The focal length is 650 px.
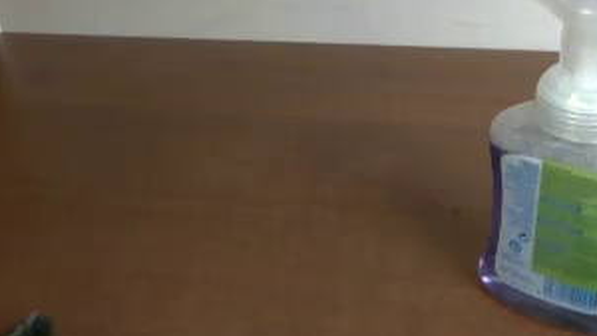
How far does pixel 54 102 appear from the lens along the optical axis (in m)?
0.59

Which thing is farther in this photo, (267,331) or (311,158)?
(311,158)

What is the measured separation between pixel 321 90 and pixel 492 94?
14.6 cm

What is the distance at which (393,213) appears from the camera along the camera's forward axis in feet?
1.32

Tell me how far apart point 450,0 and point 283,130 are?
0.21 meters

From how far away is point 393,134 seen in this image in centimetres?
48.4

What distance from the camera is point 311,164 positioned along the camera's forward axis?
0.46 m

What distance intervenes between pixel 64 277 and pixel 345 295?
161 mm

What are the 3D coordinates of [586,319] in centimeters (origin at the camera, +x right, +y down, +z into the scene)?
(13.9, 7.4, 30.4)

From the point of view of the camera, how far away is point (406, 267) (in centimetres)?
35.9

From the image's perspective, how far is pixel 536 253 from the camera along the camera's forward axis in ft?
0.98

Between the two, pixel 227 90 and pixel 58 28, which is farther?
pixel 58 28

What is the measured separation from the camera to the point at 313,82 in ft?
1.88

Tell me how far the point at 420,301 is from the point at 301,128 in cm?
20.5

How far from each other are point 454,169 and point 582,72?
187mm

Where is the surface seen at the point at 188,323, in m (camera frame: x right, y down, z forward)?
(-0.055, 0.078, 0.345)

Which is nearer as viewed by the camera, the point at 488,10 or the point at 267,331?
the point at 267,331

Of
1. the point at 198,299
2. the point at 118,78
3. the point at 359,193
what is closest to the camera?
the point at 198,299

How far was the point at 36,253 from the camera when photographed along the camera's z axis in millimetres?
411

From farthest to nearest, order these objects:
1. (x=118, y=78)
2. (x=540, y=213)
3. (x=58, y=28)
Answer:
(x=58, y=28), (x=118, y=78), (x=540, y=213)

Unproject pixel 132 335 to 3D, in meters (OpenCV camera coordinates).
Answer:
(-0.081, 0.083, 0.342)

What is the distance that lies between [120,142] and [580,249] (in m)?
0.35

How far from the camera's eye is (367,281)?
0.35 m
